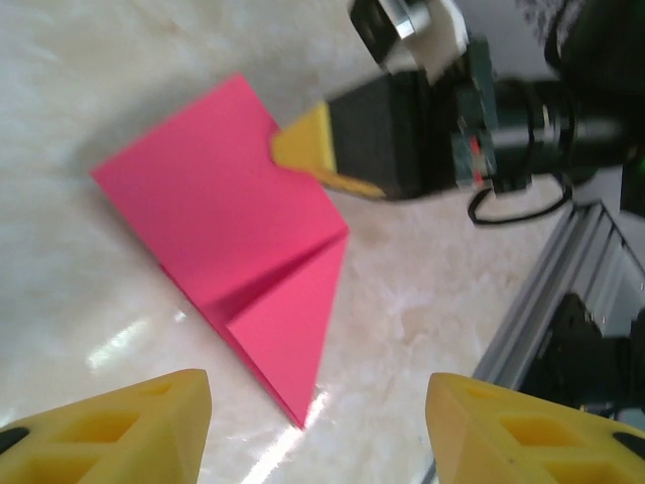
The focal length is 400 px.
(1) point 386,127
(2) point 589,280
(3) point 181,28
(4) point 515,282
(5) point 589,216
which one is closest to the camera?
(1) point 386,127

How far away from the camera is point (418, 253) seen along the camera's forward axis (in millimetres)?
348

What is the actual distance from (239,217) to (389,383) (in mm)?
173

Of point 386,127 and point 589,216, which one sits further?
point 589,216

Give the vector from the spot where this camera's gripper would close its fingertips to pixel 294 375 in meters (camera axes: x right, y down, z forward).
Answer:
(-0.013, 0.040, 0.132)

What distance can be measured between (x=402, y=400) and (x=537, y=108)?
0.705 ft

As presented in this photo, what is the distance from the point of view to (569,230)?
514 millimetres

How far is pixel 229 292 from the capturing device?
0.701ft

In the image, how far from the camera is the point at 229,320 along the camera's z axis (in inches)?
8.54

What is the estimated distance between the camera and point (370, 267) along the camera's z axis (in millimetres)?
314

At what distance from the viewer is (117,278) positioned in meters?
0.215

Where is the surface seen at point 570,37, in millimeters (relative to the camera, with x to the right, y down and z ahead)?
(119, -97, 183)

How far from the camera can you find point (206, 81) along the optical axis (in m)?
0.280

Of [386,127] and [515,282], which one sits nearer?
[386,127]

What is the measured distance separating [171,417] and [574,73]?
22.2 centimetres

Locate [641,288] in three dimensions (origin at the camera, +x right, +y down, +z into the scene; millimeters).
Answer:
(484, 65, 583)

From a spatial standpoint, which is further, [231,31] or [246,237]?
[231,31]

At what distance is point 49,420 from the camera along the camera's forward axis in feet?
0.217

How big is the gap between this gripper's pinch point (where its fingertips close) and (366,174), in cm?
11.8

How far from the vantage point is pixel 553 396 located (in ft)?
1.247

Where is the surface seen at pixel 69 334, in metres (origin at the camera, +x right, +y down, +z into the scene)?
(-0.123, 0.044, 0.196)

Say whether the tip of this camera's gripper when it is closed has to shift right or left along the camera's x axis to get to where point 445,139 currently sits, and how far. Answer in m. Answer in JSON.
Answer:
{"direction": "right", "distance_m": 0.056}

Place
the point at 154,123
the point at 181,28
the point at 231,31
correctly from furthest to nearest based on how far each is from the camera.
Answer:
the point at 231,31 → the point at 181,28 → the point at 154,123

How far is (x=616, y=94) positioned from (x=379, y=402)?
0.759ft

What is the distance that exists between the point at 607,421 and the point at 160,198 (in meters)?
0.192

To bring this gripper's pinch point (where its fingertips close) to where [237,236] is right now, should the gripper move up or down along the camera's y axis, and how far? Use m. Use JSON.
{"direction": "up", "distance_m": 0.039}
